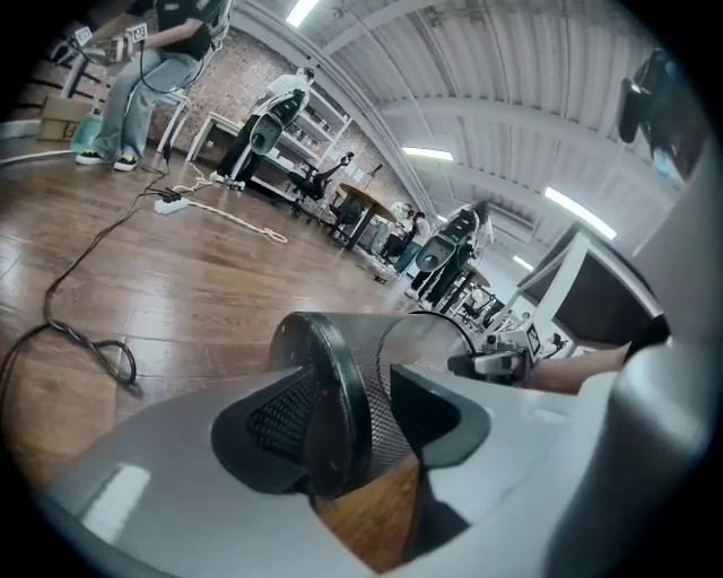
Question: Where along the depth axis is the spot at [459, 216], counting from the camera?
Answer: 1.40 metres

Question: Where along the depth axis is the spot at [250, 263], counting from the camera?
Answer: 0.50 metres

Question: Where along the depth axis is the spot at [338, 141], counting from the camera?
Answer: 2.98 metres

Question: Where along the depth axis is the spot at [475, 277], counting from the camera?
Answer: 1.82 metres

